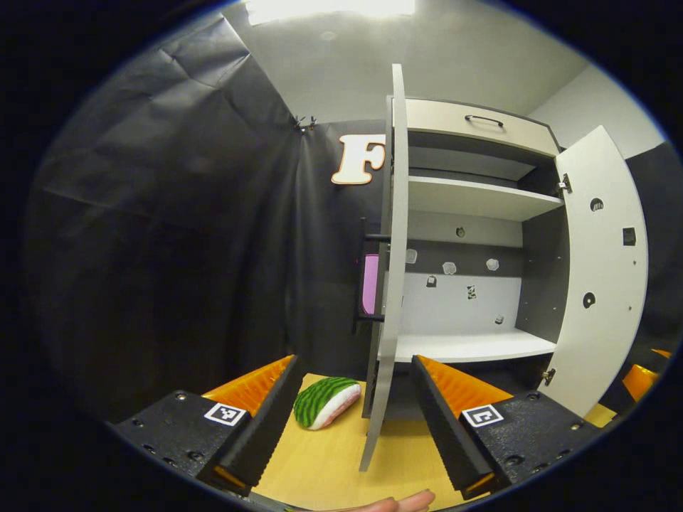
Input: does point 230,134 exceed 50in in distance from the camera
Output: No
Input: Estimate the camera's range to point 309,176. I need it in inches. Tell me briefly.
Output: About 33.7in from the camera.
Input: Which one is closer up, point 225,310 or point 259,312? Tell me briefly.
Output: Pretty sure it's point 225,310.
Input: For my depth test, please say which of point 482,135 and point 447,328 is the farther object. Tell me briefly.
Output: The more distant is point 447,328.
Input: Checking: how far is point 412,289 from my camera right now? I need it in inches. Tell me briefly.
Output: Maybe 25.5in.
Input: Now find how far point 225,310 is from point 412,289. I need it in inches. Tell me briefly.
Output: approx 23.1in
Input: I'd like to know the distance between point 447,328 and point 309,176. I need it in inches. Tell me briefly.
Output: Roughly 31.8in in a straight line.
